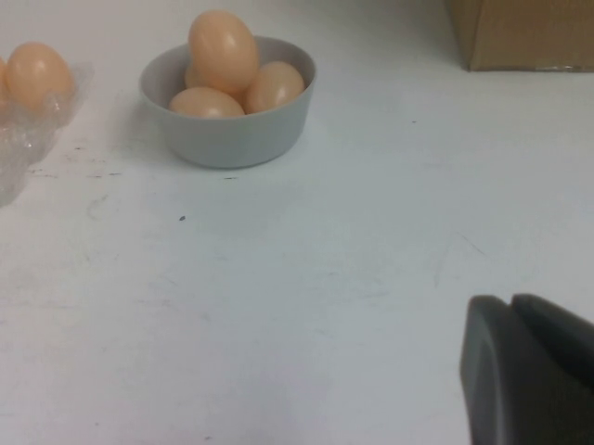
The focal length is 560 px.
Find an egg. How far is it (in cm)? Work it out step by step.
Location: (224, 48)
Opposite edges: (197, 68), (250, 34)
Size in the image = √((250 - 197)² + (68 - 34)²) = 63 px
True size ≈ 4.2 cm
Distance = focal length × true size / size in the image = 560 × 4.2 / 63 = 37.3 cm
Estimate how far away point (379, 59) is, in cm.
49.0
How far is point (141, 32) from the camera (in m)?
0.556
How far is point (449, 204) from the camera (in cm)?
34.2
